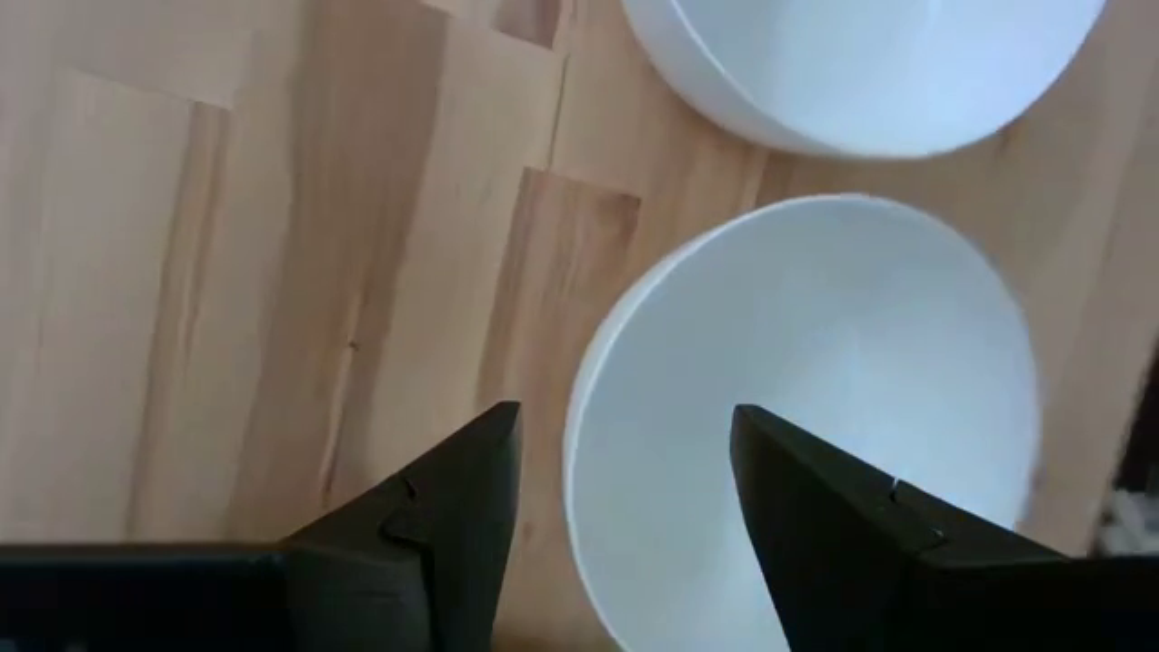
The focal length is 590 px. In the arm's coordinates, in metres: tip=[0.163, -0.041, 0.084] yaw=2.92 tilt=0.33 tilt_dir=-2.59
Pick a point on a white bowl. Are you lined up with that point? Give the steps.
White bowl: pixel (826, 314)
Going straight down, the gripper lands at: (543, 351)
Offset right in the picture ≈ 0.088 m
Offset up in the picture ≈ 0.015 m
Picture right, in the arm's axes = (cos(yaw), sin(yaw)) = (cos(2.92), sin(2.92)) = (-0.976, 0.220)
Picture up, in the arm's axes = (-sin(yaw), cos(yaw)) = (-0.220, -0.976)
Move = offset right × picture right + offset up × picture up = 0.088 × (-0.976, 0.220) + 0.015 × (-0.220, -0.976) = (-0.089, 0.005) m
Target = tip + move = (0.163, -0.041) + (-0.089, 0.005) = (0.074, -0.036) m
Length of the move = √((-0.089)² + 0.005²) = 0.089 m
Lined up (within 0.02 m)? 0.089 ≥ 0.02, so no
